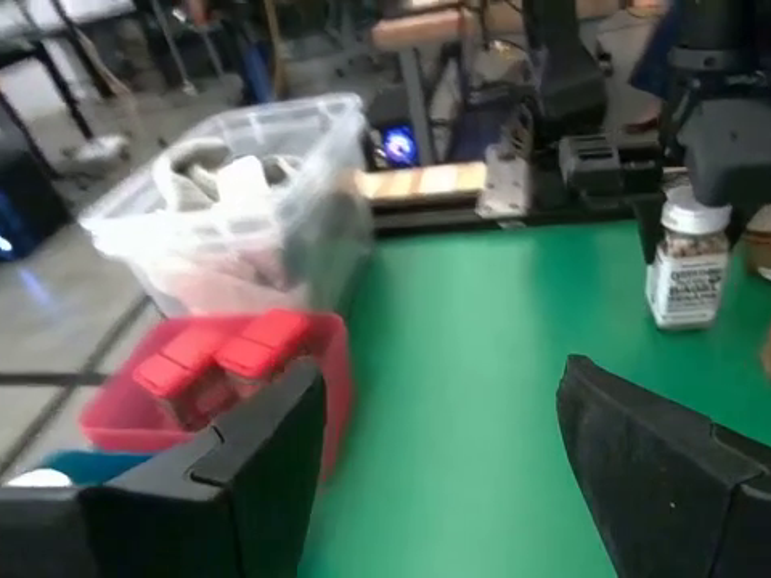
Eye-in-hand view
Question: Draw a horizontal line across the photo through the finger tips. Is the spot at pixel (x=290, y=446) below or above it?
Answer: below

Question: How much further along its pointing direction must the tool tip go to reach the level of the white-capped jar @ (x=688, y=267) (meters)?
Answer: 0.251 meters

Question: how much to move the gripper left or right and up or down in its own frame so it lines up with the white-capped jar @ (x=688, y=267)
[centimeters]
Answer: right by 19.6 centimeters, down by 5.1 centimeters

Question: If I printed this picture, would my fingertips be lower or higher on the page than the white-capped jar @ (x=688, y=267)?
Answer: lower

